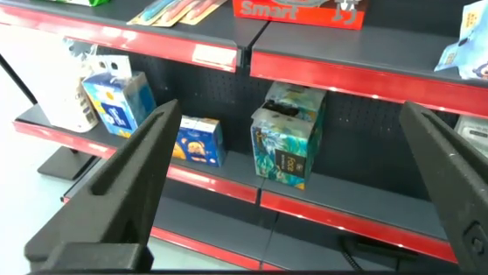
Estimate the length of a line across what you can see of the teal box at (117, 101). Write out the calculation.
True size ≈ 14.8 cm
Edges: (98, 112), (148, 85)
Size in pixels = sqrt((148 - 98)^2 + (112 - 85)^2) = 57 px
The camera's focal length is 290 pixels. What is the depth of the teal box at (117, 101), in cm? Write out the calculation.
Depth = focal length * true size / size in pixels = 290 * 14.8 / 57 = 75.3 cm
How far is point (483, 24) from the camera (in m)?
0.349
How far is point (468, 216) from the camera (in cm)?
8.4
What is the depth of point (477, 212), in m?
0.080
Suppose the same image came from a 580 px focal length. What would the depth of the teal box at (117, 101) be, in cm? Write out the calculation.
Depth = focal length * true size / size in pixels = 580 * 14.8 / 57 = 150.6 cm
